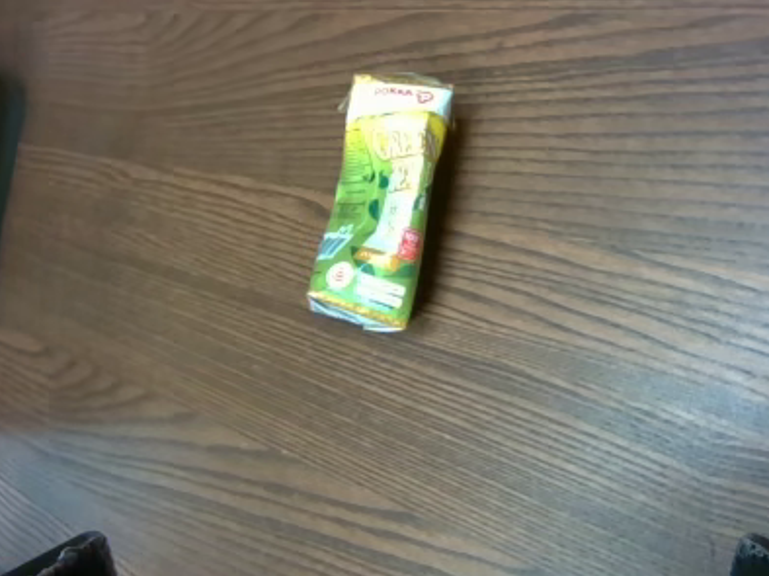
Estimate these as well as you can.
Q1. depth of the packet
Report lengths in cm. Answer in a sentence.
A1. Seen from the camera, the packet lies at a depth of 32.7 cm.

Q2. Compute the real length of the packet. Report lengths in cm. Answer in a sentence.
A2. Measured along its longest side, the packet is about 13.2 cm.

